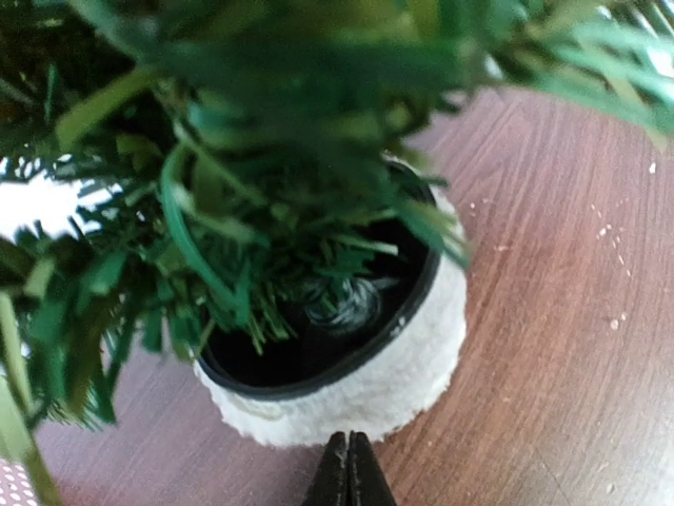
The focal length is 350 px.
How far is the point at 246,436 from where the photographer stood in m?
0.157

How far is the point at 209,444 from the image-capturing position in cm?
16.3

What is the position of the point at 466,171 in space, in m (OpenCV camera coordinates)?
(0.074, -0.057, 0.205)

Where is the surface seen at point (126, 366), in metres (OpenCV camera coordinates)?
(-0.174, 0.081, 0.237)

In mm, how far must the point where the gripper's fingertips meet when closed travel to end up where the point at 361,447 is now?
14

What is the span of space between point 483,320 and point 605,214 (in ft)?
0.281

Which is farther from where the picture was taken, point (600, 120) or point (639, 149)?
point (600, 120)

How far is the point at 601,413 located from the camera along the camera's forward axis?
0.098 m

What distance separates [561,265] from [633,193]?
0.065 meters

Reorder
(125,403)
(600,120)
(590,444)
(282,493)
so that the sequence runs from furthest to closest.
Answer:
(125,403)
(600,120)
(282,493)
(590,444)

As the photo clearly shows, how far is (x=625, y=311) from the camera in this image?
0.114 m

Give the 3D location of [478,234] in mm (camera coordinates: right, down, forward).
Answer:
(68, -15, 173)

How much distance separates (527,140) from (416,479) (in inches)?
7.93

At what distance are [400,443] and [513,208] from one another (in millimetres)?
129

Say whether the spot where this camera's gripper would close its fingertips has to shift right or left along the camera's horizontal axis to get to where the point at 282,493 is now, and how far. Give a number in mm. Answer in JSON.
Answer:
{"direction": "left", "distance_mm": 29}

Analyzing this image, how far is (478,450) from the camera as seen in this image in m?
0.112

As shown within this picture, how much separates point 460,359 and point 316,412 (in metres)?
0.069

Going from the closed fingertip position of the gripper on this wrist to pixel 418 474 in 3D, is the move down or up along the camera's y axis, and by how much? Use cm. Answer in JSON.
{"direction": "down", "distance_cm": 2.7}

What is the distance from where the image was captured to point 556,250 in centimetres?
14.7

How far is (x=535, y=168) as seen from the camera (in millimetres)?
181

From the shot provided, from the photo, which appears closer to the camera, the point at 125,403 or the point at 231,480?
the point at 231,480

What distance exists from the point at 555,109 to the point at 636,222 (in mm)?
115

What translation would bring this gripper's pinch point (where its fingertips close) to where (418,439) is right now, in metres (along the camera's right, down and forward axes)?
(0.027, 0.016, 0.032)

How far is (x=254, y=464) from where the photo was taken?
14.6cm

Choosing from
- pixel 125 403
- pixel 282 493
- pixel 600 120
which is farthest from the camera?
pixel 125 403

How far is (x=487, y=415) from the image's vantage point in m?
0.119

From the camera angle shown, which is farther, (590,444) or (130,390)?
(130,390)
